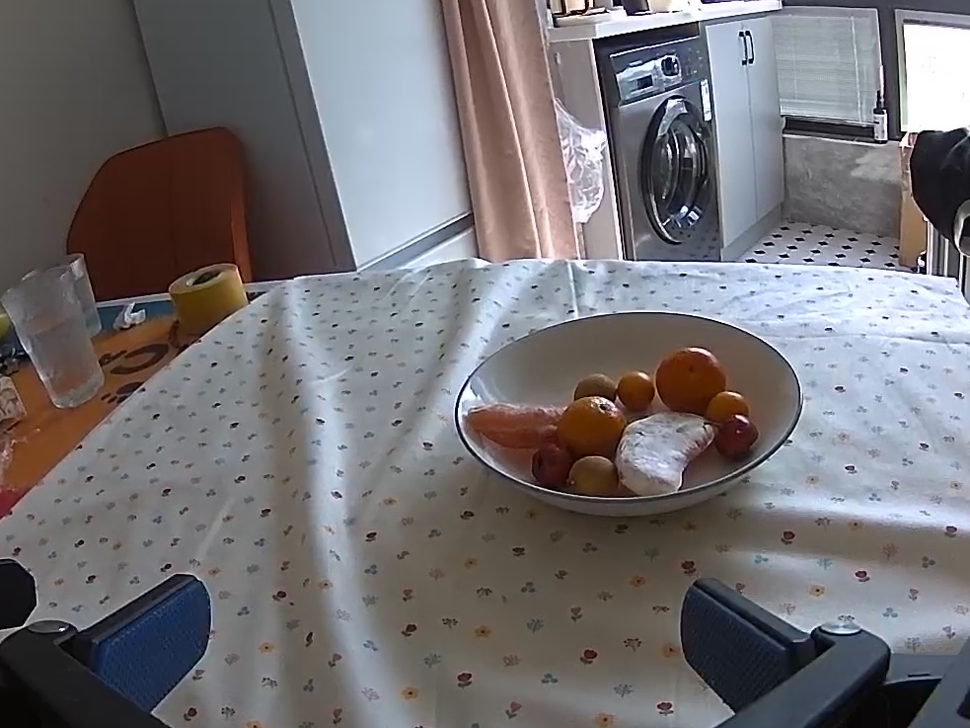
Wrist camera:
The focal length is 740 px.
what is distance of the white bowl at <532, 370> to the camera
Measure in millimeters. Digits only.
487
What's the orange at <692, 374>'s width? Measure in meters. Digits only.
0.042
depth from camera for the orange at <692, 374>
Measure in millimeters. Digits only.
423
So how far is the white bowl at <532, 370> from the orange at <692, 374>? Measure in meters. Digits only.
0.110
